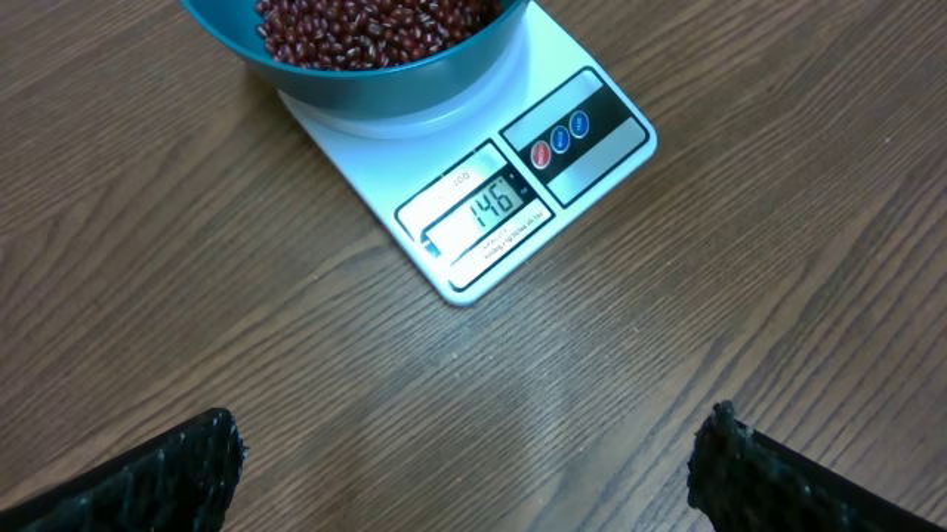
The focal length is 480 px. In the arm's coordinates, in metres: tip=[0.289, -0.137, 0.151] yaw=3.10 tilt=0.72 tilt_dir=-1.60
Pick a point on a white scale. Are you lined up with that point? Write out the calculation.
White scale: at (478, 172)
Spot straight below the gripper: (476, 414)
Offset right in the image ≈ 0.001 m
Offset up in the image ≈ 0.125 m
Image right, in the arm's axes = (cos(yaw), sin(yaw)) = (cos(3.10), sin(3.10)) = (-0.999, 0.042)
Image up, in the arm's axes = (-sin(yaw), cos(yaw)) = (-0.042, -0.999)
Move = offset right · image right + offset up · image up = 0.001 · (-0.999, 0.042) + 0.125 · (-0.042, -0.999) = (-0.006, -0.125) m
Goal = tip + move = (0.289, -0.137) + (-0.006, -0.125) = (0.283, -0.262) m
Distance to move = √((-0.006)² + (-0.125)²) = 0.125 m
Lined up (within 0.02 m)? 0.125 ≥ 0.02, so no
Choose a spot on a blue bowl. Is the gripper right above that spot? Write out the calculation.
Blue bowl: at (363, 95)
Spot straight below the gripper: (476, 414)
Offset right in the image ≈ -0.046 m
Offset up in the image ≈ 0.128 m
Image right, in the arm's axes = (cos(yaw), sin(yaw)) = (cos(3.10), sin(3.10)) = (-0.999, 0.042)
Image up, in the arm's axes = (-sin(yaw), cos(yaw)) = (-0.042, -0.999)
Move = offset right · image right + offset up · image up = -0.046 · (-0.999, 0.042) + 0.128 · (-0.042, -0.999) = (0.041, -0.130) m
Goal = tip + move = (0.289, -0.137) + (0.041, -0.130) = (0.330, -0.267) m
Distance to move = √(0.041² + (-0.130)²) = 0.136 m
Lined up (within 0.02 m)? 0.136 ≥ 0.02, so no
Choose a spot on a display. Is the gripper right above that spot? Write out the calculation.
Display: at (494, 201)
Spot straight below the gripper: (476, 414)
Offset right in the image ≈ 0.009 m
Offset up in the image ≈ 0.109 m
Image right, in the arm's axes = (cos(yaw), sin(yaw)) = (cos(3.10), sin(3.10)) = (-0.999, 0.042)
Image up, in the arm's axes = (-sin(yaw), cos(yaw)) = (-0.042, -0.999)
Move = offset right · image right + offset up · image up = 0.009 · (-0.999, 0.042) + 0.109 · (-0.042, -0.999) = (-0.014, -0.109) m
Goal = tip + move = (0.289, -0.137) + (-0.014, -0.109) = (0.275, -0.246) m
Distance to move = √((-0.014)² + (-0.109)²) = 0.110 m
Lined up (within 0.02 m)? 0.110 ≥ 0.02, so no
